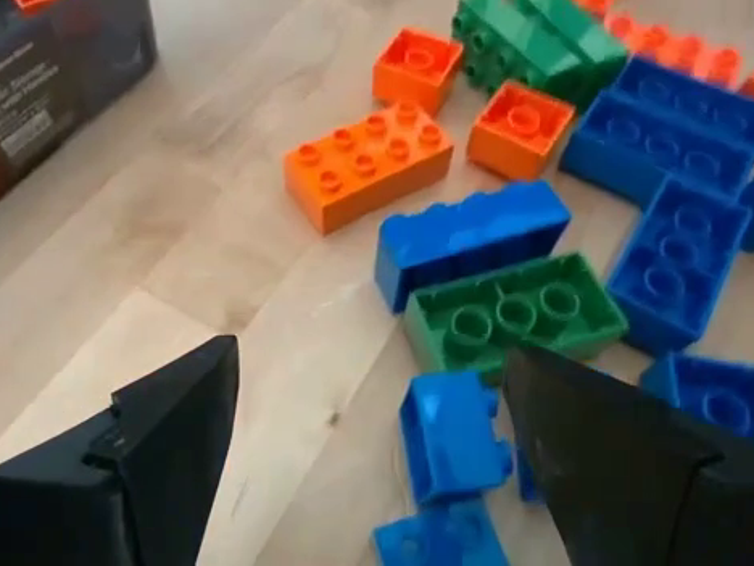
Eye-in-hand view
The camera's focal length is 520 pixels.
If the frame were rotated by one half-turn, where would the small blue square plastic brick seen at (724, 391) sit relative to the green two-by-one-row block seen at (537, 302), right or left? left
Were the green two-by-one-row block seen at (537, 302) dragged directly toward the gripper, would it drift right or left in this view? left
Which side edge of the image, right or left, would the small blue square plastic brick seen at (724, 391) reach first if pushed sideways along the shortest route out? right
